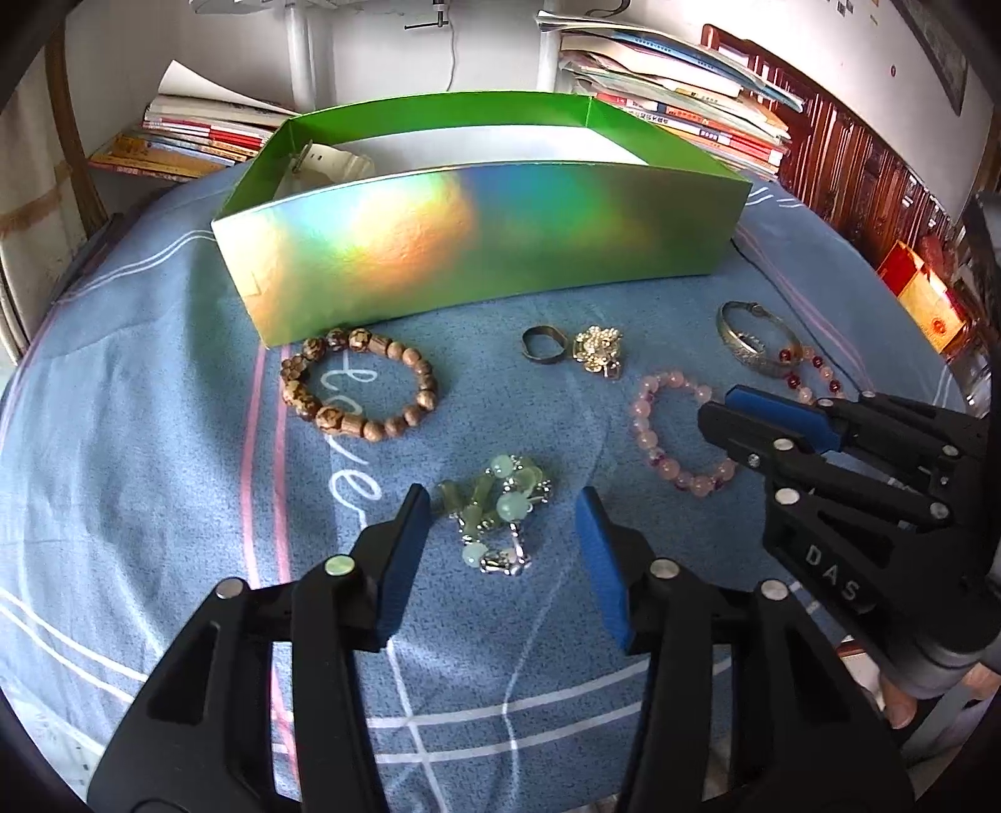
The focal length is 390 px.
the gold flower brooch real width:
21 millimeters
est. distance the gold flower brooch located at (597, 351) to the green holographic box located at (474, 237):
71 millimeters
